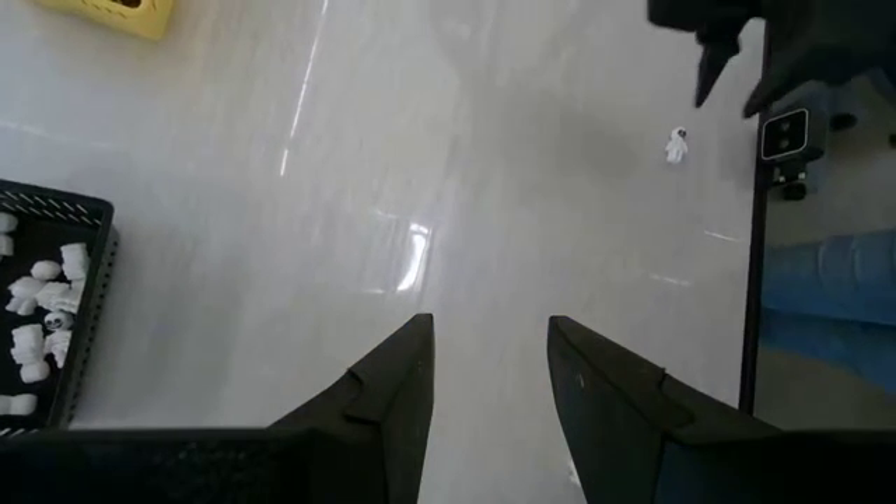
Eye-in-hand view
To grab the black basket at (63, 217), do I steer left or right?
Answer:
left
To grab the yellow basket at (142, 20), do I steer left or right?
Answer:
left
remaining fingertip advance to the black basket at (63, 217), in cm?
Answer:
17.9
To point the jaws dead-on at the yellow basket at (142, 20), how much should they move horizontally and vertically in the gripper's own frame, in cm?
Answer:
left: 21.4, up: 10.0
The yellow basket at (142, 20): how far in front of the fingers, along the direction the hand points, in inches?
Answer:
9.1
